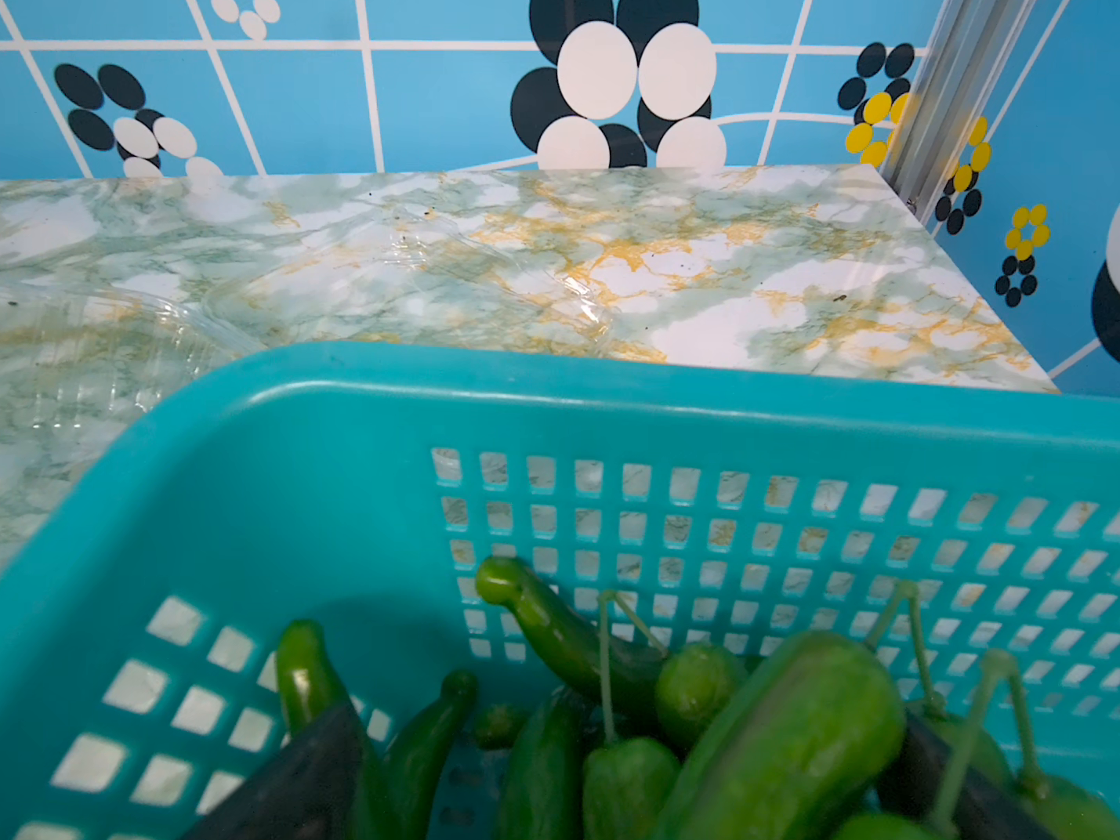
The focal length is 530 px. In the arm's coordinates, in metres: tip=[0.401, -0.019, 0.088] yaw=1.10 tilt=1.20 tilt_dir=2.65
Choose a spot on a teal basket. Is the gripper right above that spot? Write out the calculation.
Teal basket: at (1105, 537)
Where the gripper would land: (587, 812)
Offset right in the picture ≈ 0.111 m
Offset up in the picture ≈ 0.036 m
Picture right, in the arm's axes = (cos(yaw), sin(yaw)) = (cos(1.10), sin(1.10)) = (0.454, 0.891)
Picture up, in the arm's axes = (-sin(yaw), cos(yaw)) = (-0.891, 0.454)
Move = offset right · picture right + offset up · picture up = 0.111 · (0.454, 0.891) + 0.036 · (-0.891, 0.454) = (0.018, 0.115) m
New position = tip + move = (0.401, -0.019) + (0.018, 0.115) = (0.419, 0.096) m
Length of the move = √(0.018² + 0.115²) = 0.116 m
Lined up (within 0.02 m)? 0.116 ≥ 0.02, so no
